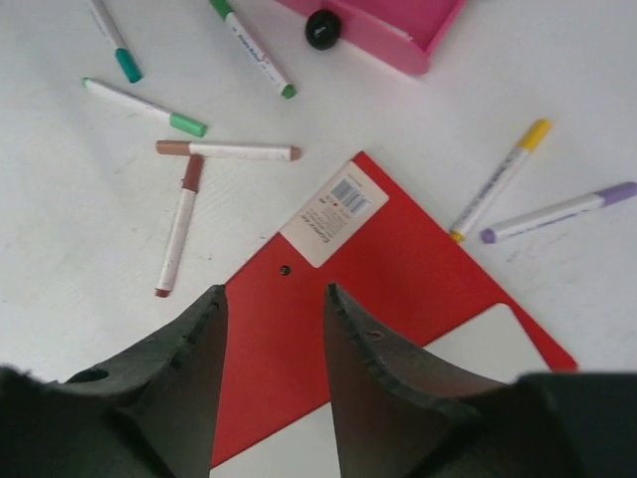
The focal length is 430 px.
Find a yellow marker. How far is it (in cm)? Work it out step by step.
Location: (505, 173)
Endpoints: (453, 238), (546, 120)
Span in the image = √((546 - 453)² + (238 - 120)²) = 150 px
Real span ≈ 12.2 cm
Depth = focal length · real span / span in the image = 430 · 12.2 / 150 = 35.0 cm
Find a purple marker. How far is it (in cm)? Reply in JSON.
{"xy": [604, 198], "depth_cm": 33.2}
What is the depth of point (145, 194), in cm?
37.5
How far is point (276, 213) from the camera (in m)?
0.362
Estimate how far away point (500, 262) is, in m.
0.339
